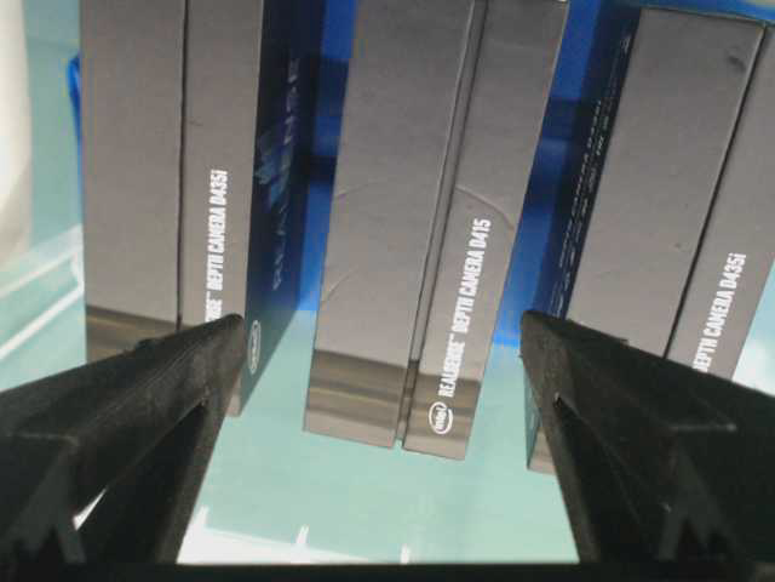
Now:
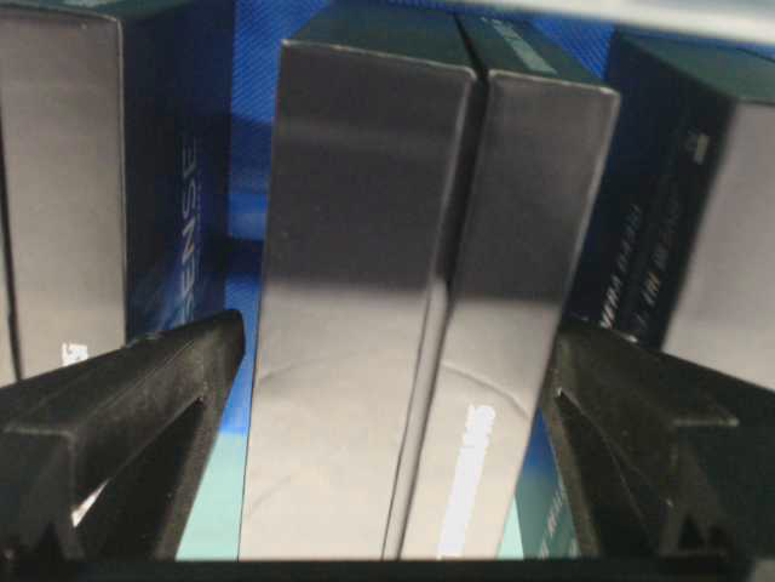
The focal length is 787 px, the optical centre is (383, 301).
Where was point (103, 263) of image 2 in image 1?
[242, 115]
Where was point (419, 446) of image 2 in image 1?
[440, 250]
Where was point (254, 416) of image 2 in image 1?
[332, 225]
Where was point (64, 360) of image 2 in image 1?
[211, 182]
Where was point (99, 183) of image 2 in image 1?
[244, 61]
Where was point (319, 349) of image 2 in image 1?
[376, 175]
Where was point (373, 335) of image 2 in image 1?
[412, 165]
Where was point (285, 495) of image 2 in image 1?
[349, 286]
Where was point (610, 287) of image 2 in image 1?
[583, 165]
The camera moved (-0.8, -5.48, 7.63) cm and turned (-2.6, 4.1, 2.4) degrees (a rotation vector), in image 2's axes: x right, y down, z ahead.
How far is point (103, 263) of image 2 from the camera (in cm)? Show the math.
Match in image 1: (242, 115)
Lens distortion: small
Corrected for the turn = (242, 115) rotated by (2.6, -4.1, -2.4) degrees = (172, 81)
Shift in y = 81 - 263 = -182 px
Pixels from centre = 81 - 301 = -220 px
Depth = (focal length · move down - pixels from centre · move ahead) / shift = (787 · (-5.48) - (-220) · 7.63) / (-182) = (-4312.76 - (-1678.6)) / (-182) = -2634.16 / (-182) = 14.5 cm
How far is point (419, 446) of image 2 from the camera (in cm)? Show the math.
Match in image 1: (440, 250)
Lens distortion: small
Corrected for the turn = (440, 250) rotated by (2.6, -4.1, -2.4) degrees = (381, 213)
Shift in y = 213 - 446 = -233 px
Pixels from centre = 213 - 301 = -88 px
Depth = (focal length · move down - pixels from centre · move ahead) / shift = (787 · (-5.48) - (-88) · 7.63) / (-233) = (-4312.76 - (-671.44)) / (-233) = -3641.32 / (-233) = 15.6 cm
